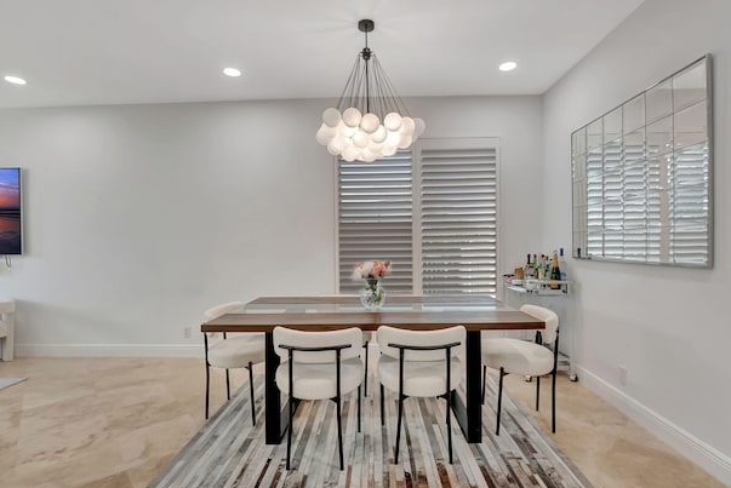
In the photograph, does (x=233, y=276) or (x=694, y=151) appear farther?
(x=233, y=276)

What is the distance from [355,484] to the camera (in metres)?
1.90

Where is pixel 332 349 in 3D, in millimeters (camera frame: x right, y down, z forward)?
(-173, 559, 1911)

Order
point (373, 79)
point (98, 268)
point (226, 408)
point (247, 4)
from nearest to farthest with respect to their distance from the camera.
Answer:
1. point (247, 4)
2. point (226, 408)
3. point (373, 79)
4. point (98, 268)

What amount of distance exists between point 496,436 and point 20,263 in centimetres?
525

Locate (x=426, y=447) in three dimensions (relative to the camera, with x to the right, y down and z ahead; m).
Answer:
(0.38, 1.26, 2.22)

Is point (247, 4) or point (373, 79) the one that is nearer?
point (247, 4)

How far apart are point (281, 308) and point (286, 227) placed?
1525mm

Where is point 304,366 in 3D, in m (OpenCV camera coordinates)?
(-0.37, 0.75, 2.21)

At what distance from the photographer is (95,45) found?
2855mm

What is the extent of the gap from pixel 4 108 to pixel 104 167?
133cm

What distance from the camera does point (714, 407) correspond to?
192 cm

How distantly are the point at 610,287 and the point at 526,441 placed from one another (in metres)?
1.37

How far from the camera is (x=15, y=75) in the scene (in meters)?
3.36

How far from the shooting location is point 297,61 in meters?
3.12

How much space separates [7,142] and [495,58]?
17.5 ft

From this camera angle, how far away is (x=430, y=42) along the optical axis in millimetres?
2814

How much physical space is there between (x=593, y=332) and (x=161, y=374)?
401 centimetres

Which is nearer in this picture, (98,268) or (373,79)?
(373,79)

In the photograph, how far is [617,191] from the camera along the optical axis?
265 centimetres

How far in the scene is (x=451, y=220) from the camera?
3914 millimetres

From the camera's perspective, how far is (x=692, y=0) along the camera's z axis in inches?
78.5

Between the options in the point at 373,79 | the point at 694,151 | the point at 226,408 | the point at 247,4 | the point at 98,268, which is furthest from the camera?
the point at 98,268
